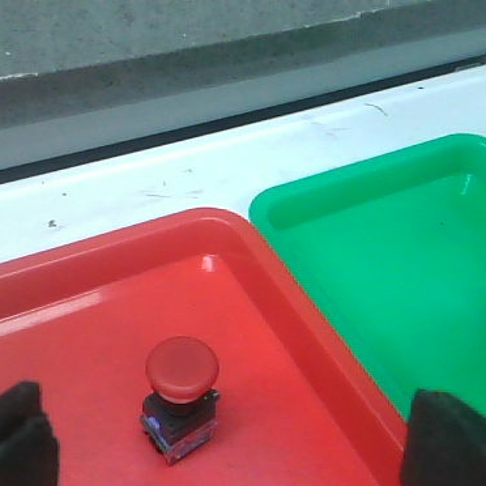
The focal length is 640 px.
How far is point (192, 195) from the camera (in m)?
0.542
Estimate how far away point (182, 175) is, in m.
0.558
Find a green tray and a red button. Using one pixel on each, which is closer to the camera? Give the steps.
Green tray: pixel (404, 242), depth ~ 52.5 cm
Red button: pixel (180, 366), depth ~ 33.2 cm
Depths: 33.2 < 52.5
Answer: red button
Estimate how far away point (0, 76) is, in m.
0.461
